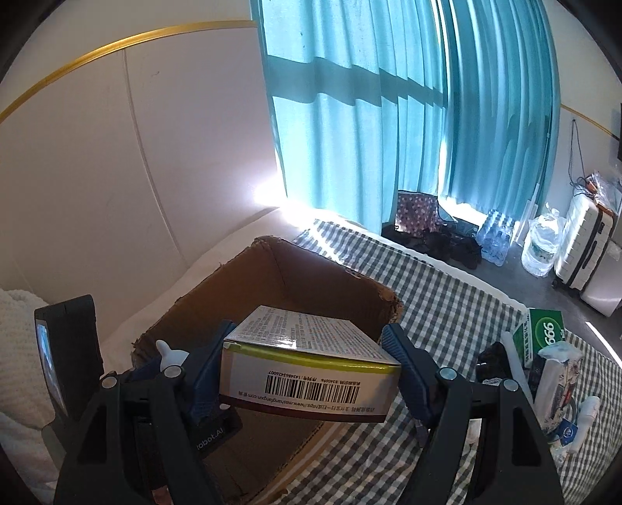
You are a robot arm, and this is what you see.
Point (478, 192) is it farther from camera than the carton located at (311, 369)? Write 1 for yes and 0 for no. 1
From this vantage point, how far off is the grey checked cloth located at (447, 303) in centimetres? Number only. 36.1
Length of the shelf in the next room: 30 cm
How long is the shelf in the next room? 30 cm
Who's closer to the camera, the cardboard box located at (272, 272) or point (237, 157)? cardboard box located at (272, 272)
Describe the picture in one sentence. A gripper holds a small printed box with a barcode above an open brown cardboard box on a checked cloth, with blue curtains, bottles and a white suitcase in the background.
Measure how far the carton located at (311, 369) and the grey checked cloth located at (447, 303) are from each other. [centimetres] Number only. 37.0
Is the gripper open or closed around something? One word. Closed
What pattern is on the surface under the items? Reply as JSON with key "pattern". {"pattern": "checked"}
